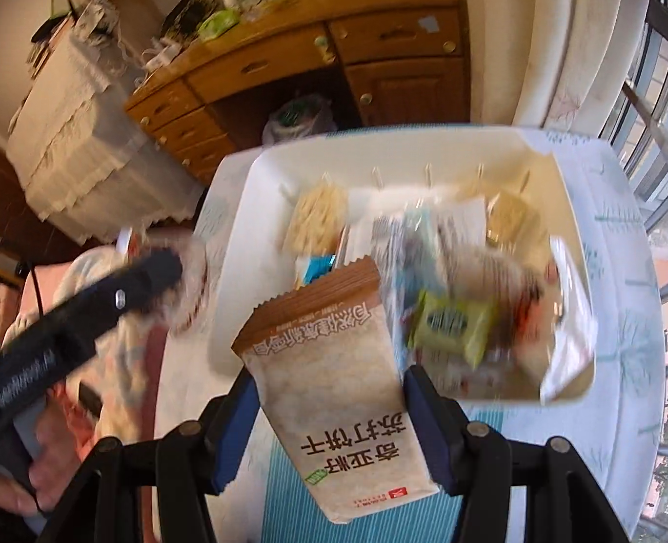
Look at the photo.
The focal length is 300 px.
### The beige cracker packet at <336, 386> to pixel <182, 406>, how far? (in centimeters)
33.1

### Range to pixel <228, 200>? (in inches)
17.3

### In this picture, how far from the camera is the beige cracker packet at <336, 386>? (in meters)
0.108

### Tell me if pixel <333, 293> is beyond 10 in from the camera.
no

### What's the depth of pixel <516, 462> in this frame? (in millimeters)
59

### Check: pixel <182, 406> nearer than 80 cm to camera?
yes

